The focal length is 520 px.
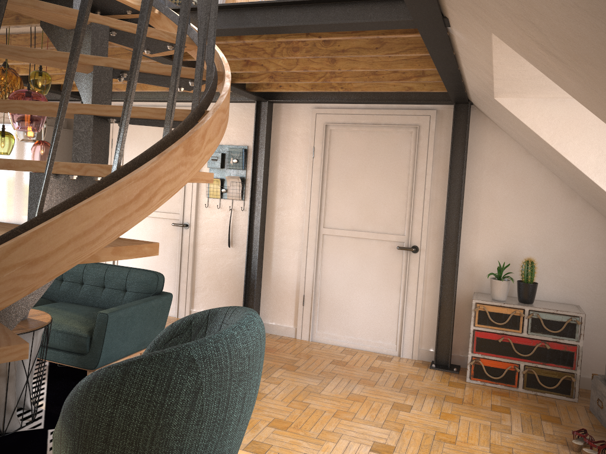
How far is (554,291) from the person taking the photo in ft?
14.6

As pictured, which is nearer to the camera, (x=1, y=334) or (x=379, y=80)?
(x=1, y=334)

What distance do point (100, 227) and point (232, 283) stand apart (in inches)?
166

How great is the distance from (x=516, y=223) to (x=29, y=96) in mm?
3848

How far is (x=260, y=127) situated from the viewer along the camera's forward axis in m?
5.30

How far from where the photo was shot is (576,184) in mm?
3903

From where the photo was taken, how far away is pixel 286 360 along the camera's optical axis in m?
4.58

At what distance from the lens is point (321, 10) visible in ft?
8.90

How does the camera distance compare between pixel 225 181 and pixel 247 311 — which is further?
pixel 225 181

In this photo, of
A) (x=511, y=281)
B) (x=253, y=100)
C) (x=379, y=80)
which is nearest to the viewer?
(x=379, y=80)

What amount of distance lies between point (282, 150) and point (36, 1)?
3241mm

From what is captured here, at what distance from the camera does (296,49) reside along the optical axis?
11.3ft

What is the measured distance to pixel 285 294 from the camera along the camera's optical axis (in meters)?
5.32

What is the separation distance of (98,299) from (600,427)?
387 centimetres

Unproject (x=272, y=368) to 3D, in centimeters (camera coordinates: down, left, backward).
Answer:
(137, 25, -437)

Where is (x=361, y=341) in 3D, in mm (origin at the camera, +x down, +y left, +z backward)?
(1313, -565, -5031)

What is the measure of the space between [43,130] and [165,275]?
108 inches

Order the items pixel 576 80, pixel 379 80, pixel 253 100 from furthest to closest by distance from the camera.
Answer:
pixel 253 100 > pixel 379 80 > pixel 576 80

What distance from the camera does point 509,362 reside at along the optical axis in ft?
14.9

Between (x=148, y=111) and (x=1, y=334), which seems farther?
(x=148, y=111)

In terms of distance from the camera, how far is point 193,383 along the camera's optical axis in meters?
1.93

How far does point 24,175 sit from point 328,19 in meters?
4.46

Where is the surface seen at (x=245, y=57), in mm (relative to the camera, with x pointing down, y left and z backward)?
(-1005, 388, -3564)
